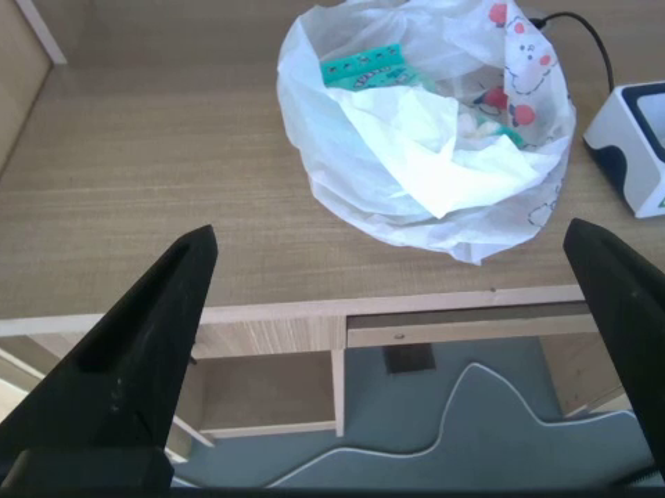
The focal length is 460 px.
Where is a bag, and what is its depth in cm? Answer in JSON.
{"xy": [444, 192], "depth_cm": 33.9}
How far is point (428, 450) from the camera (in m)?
0.976
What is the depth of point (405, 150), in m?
0.329
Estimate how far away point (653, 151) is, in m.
0.387
